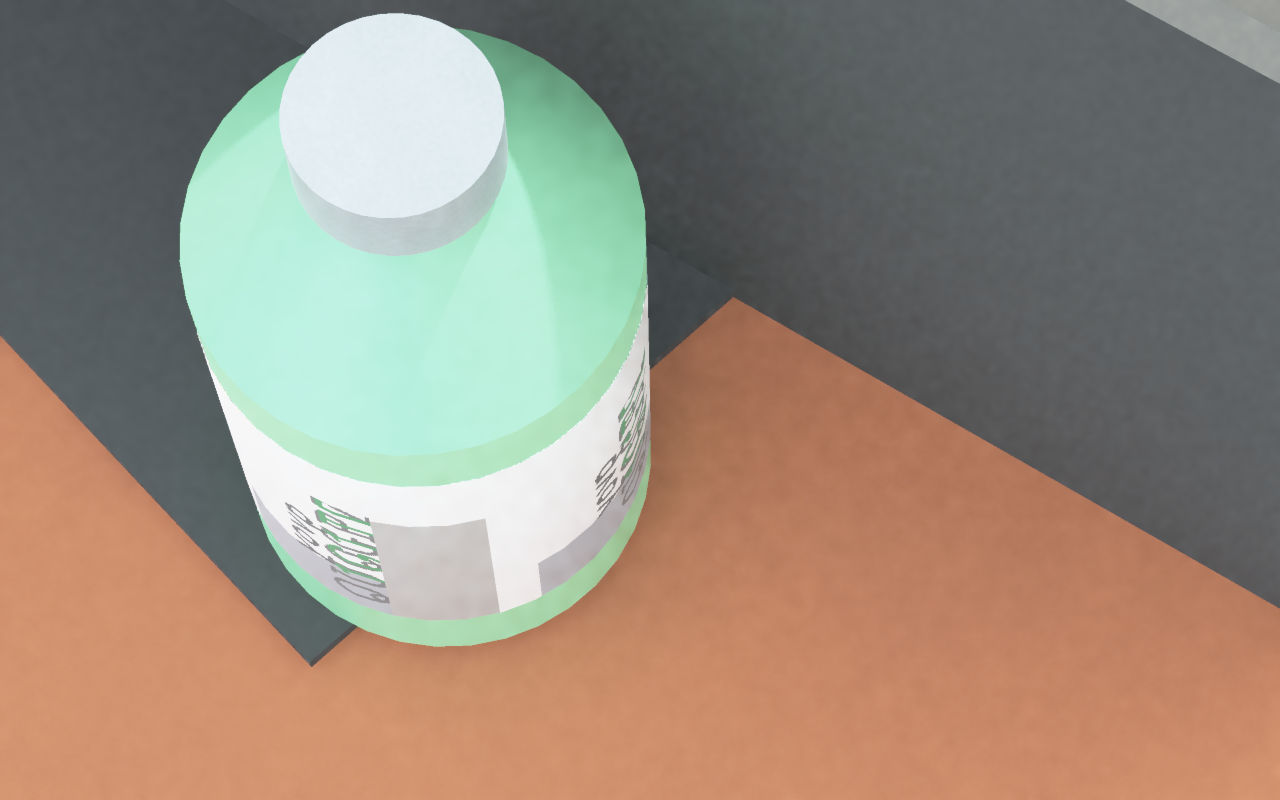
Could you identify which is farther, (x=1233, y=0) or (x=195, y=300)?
(x=1233, y=0)

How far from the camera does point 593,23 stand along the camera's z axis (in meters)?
0.560

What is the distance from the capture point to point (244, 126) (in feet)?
1.720

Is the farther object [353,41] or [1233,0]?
[1233,0]

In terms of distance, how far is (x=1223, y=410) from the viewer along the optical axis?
0.550 meters

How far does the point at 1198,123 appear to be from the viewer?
475 millimetres

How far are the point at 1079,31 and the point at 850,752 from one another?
16.7cm

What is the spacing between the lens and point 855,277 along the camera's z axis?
588 mm

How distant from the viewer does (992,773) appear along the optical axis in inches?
23.54

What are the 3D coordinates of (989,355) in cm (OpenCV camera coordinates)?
(5.6, -0.7, 58.4)

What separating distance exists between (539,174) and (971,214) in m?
0.071

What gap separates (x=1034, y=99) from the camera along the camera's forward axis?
496 mm

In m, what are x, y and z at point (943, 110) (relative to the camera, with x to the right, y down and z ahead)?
(0.043, -0.041, 0.515)

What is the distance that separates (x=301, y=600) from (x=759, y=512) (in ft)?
0.255

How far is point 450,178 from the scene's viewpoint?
1.589 ft

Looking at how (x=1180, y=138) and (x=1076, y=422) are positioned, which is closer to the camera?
(x=1180, y=138)

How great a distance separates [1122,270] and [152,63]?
0.196 meters
